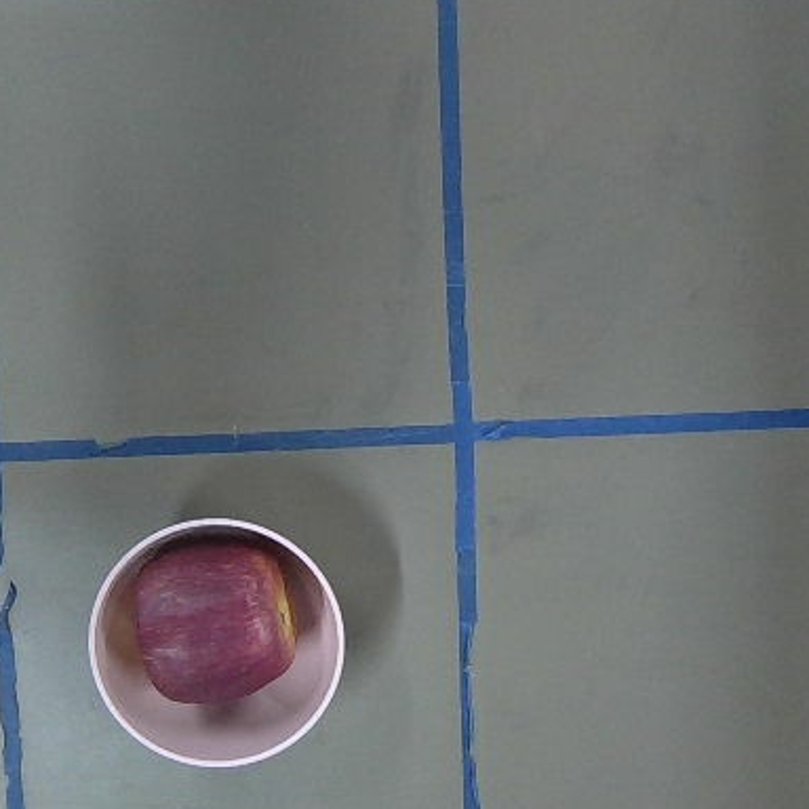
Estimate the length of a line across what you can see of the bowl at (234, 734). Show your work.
True span ≈ 12.0 cm
Opposite edges: (89, 642), (344, 642)
Apparent span = 344 − 89 = 255 px
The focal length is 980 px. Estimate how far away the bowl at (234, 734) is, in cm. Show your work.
Depth = focal length × true span ÷ apparent span = 980 × 12.0 ÷ 255 = 46.1 cm
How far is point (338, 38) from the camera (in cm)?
48.9
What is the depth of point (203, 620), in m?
0.45
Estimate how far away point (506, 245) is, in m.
0.50
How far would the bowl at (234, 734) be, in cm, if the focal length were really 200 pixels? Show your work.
Depth = focal length × true span ÷ apparent span = 200 × 12.0 ÷ 255 = 9.4 cm
